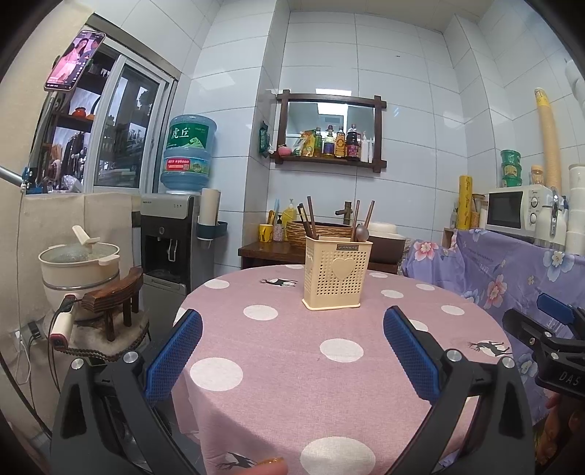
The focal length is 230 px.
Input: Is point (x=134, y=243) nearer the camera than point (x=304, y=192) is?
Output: Yes.
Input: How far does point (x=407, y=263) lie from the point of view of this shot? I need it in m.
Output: 0.971
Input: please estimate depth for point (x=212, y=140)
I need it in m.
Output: 1.030
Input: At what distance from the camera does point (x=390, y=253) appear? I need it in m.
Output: 0.975
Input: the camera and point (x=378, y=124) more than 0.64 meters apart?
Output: Yes.
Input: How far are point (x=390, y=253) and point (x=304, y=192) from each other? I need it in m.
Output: 0.737
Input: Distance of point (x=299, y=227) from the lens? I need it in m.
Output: 1.109
